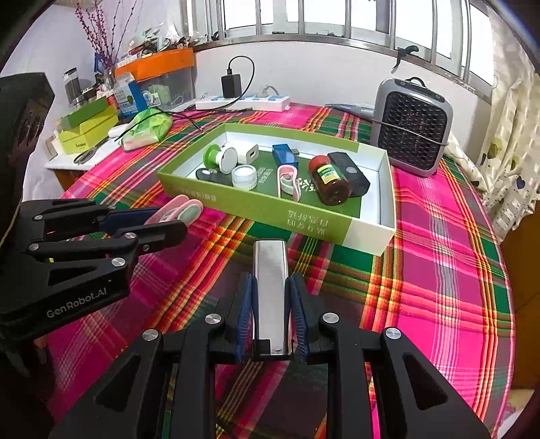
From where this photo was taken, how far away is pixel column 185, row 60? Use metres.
0.486 metres
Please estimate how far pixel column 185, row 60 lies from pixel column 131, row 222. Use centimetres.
67.9 centimetres
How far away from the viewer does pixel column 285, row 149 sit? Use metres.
0.253 metres
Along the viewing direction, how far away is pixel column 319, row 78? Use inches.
19.8 inches
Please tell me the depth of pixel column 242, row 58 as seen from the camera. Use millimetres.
516 millimetres
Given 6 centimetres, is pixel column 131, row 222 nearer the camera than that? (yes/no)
no
